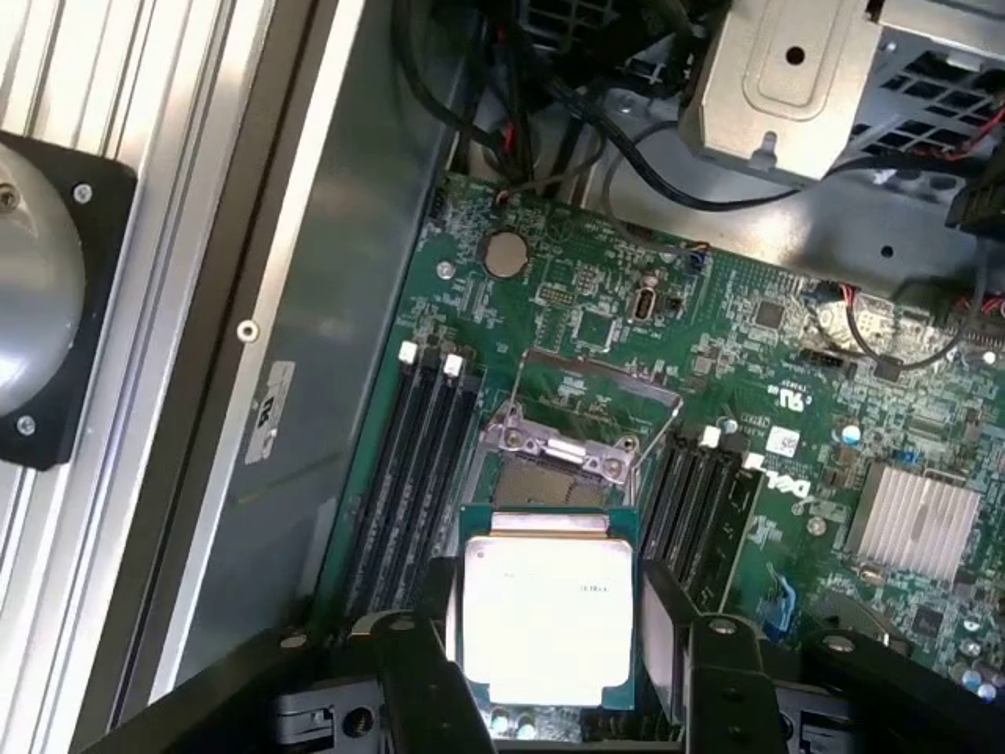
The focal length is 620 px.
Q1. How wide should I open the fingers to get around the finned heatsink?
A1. 4.5 centimeters

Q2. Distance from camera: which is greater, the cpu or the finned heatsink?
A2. The finned heatsink

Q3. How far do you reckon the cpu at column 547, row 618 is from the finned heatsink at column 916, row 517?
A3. 21.7 centimeters

